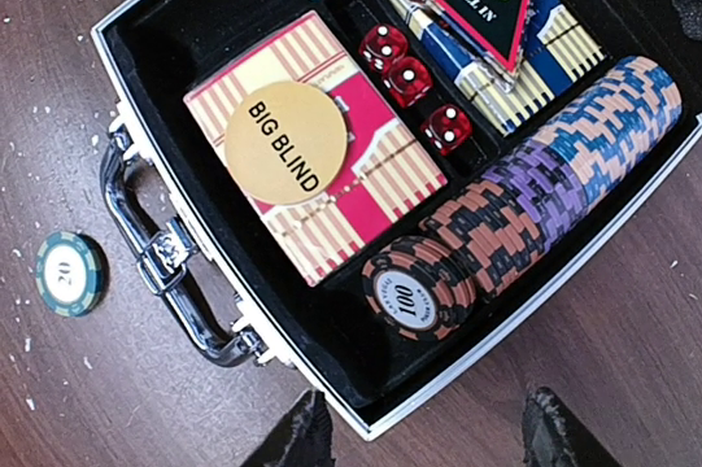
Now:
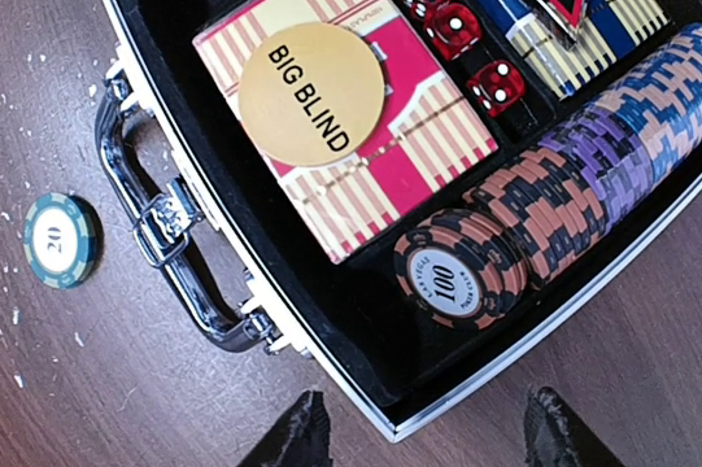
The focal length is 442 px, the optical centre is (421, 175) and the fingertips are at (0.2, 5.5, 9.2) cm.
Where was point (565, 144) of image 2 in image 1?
[503, 176]
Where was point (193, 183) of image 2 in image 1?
[189, 221]
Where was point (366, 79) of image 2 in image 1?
[331, 129]
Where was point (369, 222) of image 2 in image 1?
[338, 250]
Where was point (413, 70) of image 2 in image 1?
[371, 119]
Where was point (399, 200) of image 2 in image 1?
[363, 230]
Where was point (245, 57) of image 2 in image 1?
[229, 112]
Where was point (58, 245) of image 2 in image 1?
[68, 279]
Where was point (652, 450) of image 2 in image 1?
[619, 451]
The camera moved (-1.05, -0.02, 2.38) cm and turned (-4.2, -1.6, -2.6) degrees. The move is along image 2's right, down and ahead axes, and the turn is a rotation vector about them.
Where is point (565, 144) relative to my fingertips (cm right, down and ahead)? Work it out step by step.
In image 1: (503, 176)
Lens distortion: too large to triangulate
Depth ≈ 13.1 cm
Right of the camera ≈ 4.4 cm
Down from the camera ≈ -1.0 cm
From the fingertips = (right, down, depth) - fingertips = (4.4, -1.0, 13.1) - (0.2, 5.5, 9.2) = (4.2, -6.5, 3.9) cm
Between the fingers? no
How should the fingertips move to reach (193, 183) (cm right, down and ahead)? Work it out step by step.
In image 1: (189, 221)
Lens distortion: too large to triangulate
Depth ≈ 12.2 cm
Right of the camera ≈ -6.9 cm
Down from the camera ≈ 0.2 cm
From the fingertips = (right, down, depth) - fingertips = (-6.9, 0.2, 12.2) - (0.2, 5.5, 9.2) = (-7.1, -5.3, 3.0) cm
Between the fingers? no
